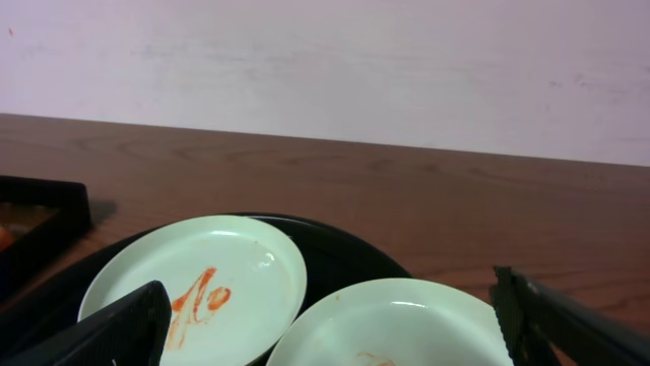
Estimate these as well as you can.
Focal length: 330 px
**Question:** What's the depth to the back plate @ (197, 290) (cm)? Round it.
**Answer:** Approx. 30 centimetres

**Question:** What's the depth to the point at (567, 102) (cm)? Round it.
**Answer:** Approx. 55 centimetres

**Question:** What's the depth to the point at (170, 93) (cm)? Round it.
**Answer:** Approx. 62 centimetres

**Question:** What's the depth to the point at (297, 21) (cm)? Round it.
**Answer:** Approx. 53 centimetres

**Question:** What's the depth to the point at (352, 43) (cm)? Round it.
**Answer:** Approx. 54 centimetres

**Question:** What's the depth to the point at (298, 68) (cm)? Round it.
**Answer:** Approx. 57 centimetres

